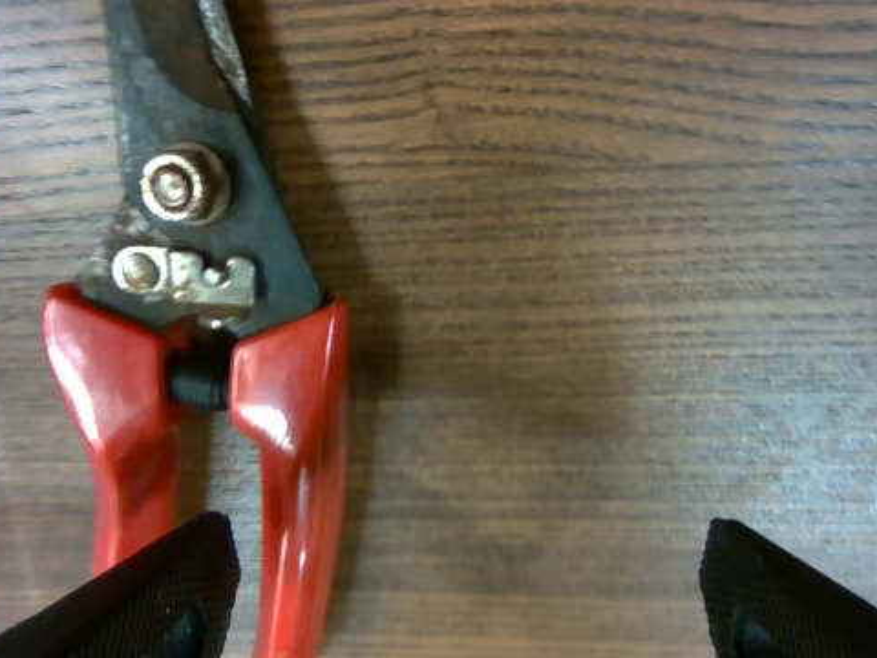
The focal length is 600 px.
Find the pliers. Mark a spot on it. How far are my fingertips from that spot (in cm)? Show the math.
Where the fingertips would meet: pixel (466, 545), depth ≈ 9.5 cm
Pliers: pixel (194, 322), depth ≈ 10.1 cm
Ahead = object depth - fingertip depth = 10.1 - 9.5 = 0.6 cm
Right of the fingertips ≈ -4.7 cm
Down from the fingertips ≈ -3.6 cm
Total distance = sqrt(ahead^2 + right^2 + down^2) = sqrt(0.6^2 + (-4.7)^2 + (-3.6)^2) = 6.0 cm
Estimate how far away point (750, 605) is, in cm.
7.9
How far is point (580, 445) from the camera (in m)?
0.116
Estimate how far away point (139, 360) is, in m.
0.099
